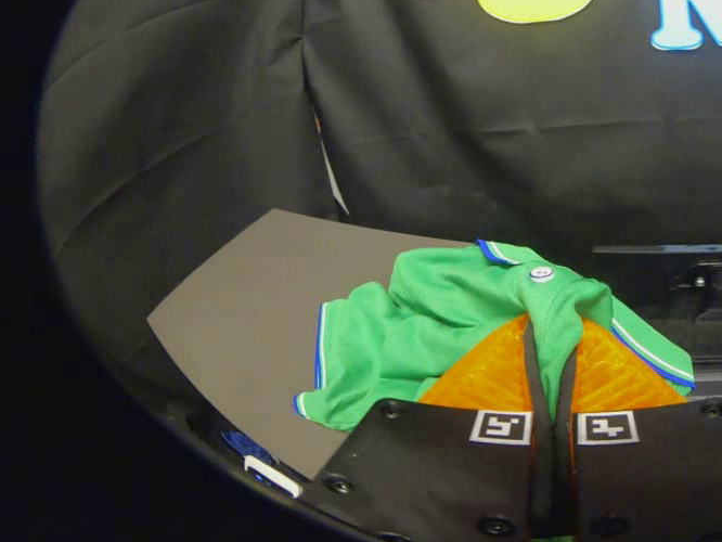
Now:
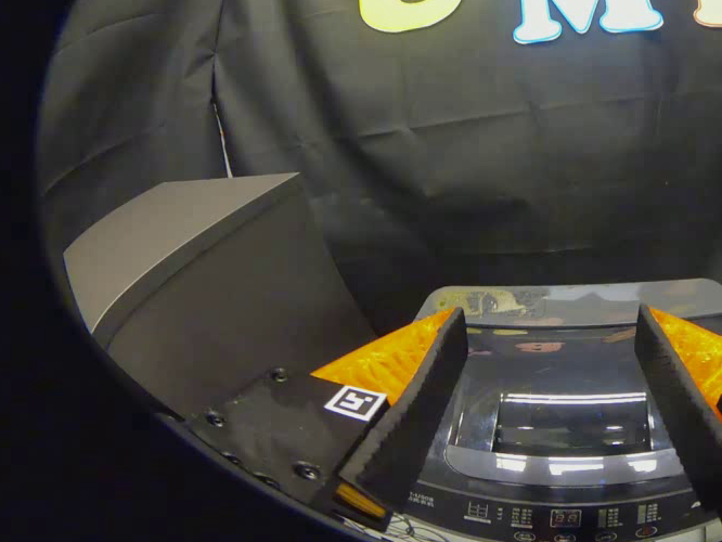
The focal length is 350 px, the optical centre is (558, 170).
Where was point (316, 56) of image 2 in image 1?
[424, 45]
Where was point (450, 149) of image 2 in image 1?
[580, 152]
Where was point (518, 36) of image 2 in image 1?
[657, 41]
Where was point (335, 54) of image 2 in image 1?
[448, 44]
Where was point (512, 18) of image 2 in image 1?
[649, 21]
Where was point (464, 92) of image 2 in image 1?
[599, 96]
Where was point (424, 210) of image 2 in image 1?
[544, 209]
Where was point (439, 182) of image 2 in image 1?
[564, 183]
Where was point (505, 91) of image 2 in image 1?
[643, 98]
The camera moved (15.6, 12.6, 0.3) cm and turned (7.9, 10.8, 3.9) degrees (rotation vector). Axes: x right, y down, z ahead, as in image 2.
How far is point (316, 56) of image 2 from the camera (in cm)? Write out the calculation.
Match in image 1: (424, 45)
Lens distortion: too large to triangulate
Depth ≈ 69.0 cm
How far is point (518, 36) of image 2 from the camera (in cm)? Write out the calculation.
Match in image 1: (657, 41)
Lens distortion: too large to triangulate
Depth ≈ 75.7 cm
